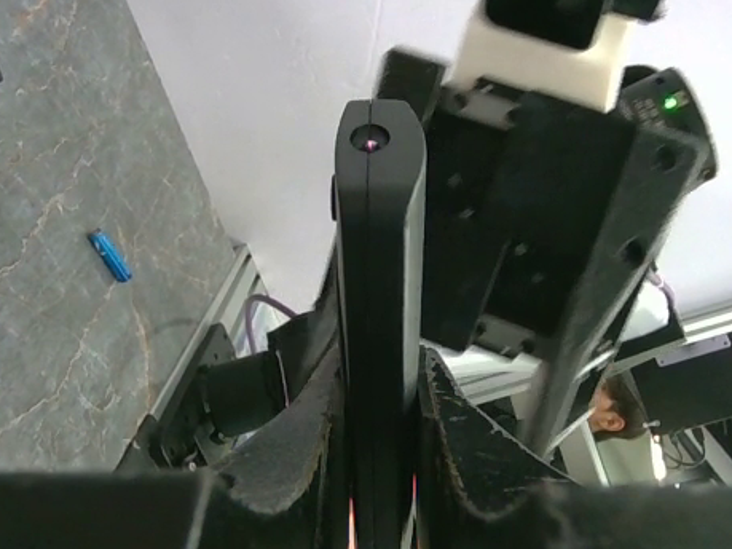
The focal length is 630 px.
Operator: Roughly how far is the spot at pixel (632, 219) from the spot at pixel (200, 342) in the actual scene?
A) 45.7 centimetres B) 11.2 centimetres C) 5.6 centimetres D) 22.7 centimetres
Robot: A)
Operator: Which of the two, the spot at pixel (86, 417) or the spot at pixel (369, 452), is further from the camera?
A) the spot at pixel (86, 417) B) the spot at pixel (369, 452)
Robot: A)
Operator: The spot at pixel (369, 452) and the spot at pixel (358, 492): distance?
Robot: 1.1 centimetres
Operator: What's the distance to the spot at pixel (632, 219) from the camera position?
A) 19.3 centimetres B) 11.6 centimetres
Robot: A)
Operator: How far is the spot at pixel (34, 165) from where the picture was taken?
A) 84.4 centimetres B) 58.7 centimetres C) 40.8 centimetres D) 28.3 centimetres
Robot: C)
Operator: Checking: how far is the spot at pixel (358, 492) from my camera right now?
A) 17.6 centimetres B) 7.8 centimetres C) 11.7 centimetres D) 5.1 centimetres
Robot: C)
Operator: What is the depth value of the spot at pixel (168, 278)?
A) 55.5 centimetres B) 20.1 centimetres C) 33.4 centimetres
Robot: A)
